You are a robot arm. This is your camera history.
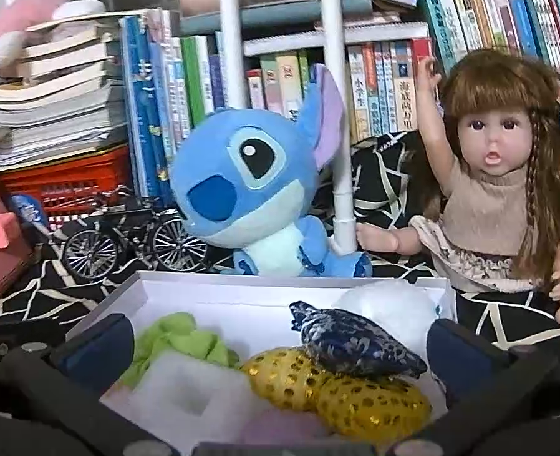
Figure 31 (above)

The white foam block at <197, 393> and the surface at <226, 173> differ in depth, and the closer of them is the white foam block at <197, 393>.
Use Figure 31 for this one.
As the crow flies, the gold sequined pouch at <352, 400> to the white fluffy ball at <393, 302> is 119 millimetres.
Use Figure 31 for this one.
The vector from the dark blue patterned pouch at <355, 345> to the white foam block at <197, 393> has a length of 93 millimetres.
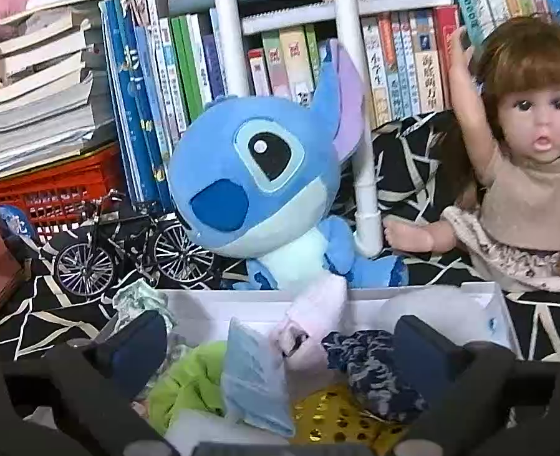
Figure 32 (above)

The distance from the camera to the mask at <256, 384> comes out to 216 millimetres.
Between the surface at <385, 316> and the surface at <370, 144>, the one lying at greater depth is the surface at <370, 144>.
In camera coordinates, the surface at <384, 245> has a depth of 418 millimetres.
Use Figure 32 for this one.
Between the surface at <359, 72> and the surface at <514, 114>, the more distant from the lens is the surface at <359, 72>.
